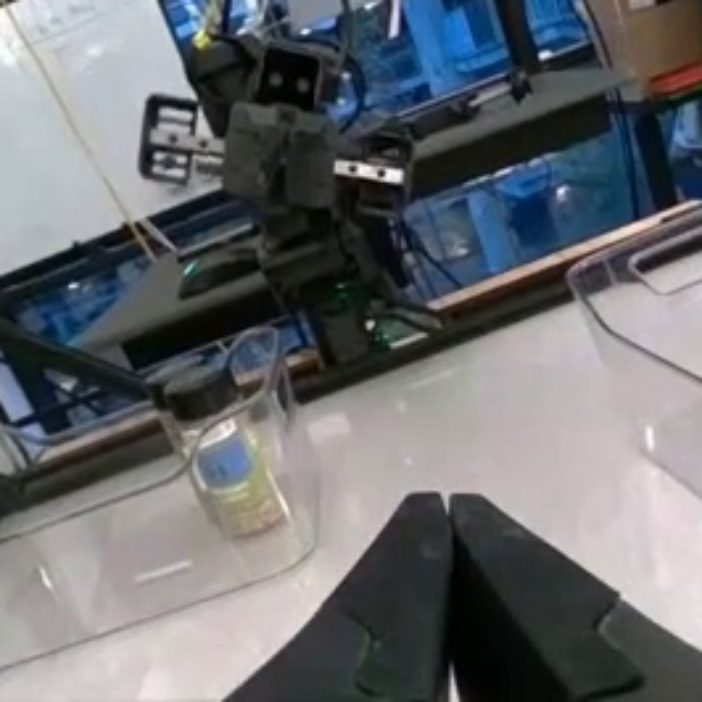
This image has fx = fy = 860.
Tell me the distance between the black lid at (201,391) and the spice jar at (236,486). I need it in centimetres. 6.4 cm
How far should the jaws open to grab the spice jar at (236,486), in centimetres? 4.6 cm
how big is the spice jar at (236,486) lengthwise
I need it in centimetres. 11.5 cm
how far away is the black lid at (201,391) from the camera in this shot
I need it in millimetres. 534 mm
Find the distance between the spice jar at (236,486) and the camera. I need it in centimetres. 54.2 cm
